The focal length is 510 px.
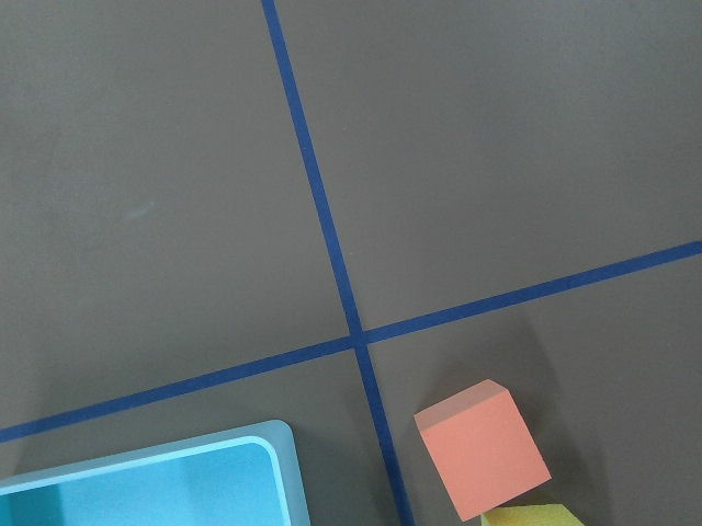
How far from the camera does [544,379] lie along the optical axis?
382 mm

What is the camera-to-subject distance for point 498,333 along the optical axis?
387 mm

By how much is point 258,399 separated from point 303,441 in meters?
0.047

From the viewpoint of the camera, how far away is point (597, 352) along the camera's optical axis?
0.383 metres

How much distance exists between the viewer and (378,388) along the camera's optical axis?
1.270 ft

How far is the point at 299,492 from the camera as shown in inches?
13.98

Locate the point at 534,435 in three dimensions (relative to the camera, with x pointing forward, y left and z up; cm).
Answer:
(37.9, -13.7, -12.7)

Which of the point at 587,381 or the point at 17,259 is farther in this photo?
the point at 17,259

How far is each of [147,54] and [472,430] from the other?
1.261ft

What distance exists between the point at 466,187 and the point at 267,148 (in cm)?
16.2

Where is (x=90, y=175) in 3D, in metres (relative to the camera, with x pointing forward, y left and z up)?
(0.412, 0.211, 0.072)

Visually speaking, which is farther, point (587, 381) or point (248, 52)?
point (248, 52)

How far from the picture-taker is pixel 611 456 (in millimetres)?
375

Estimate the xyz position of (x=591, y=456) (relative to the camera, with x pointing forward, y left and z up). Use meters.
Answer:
(0.376, -0.178, -0.142)

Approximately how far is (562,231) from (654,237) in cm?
7.0

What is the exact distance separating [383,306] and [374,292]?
0.51 inches

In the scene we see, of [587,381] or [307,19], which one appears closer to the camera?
[587,381]

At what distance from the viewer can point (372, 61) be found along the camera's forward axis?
1.349ft

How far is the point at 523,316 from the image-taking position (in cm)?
38.7

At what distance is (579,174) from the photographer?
396 mm

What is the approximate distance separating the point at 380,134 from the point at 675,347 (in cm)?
27.7
